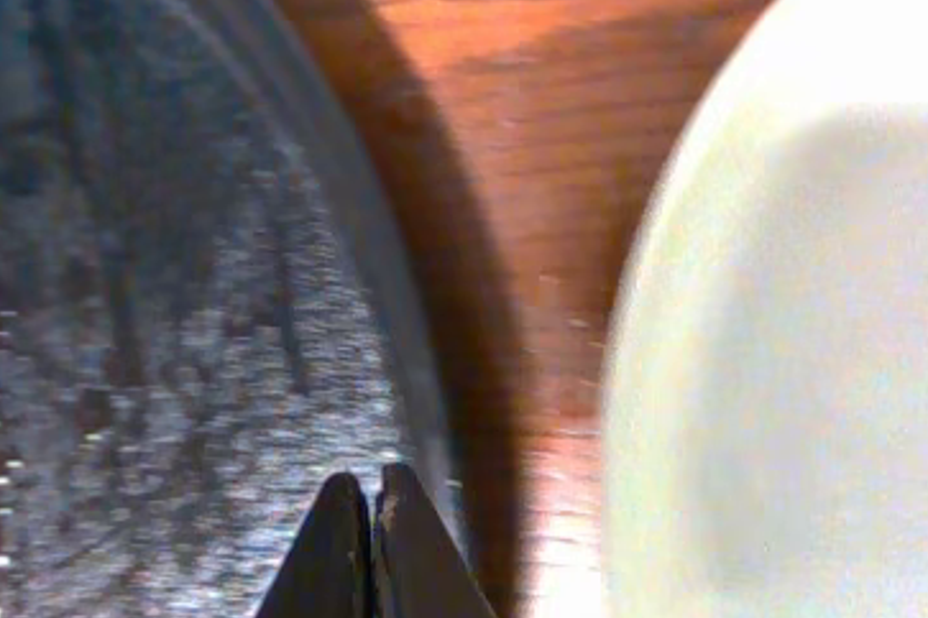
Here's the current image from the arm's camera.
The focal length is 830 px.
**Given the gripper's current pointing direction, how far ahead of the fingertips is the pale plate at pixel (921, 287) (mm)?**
41 mm.

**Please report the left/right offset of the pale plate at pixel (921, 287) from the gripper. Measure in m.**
0.089 m right.

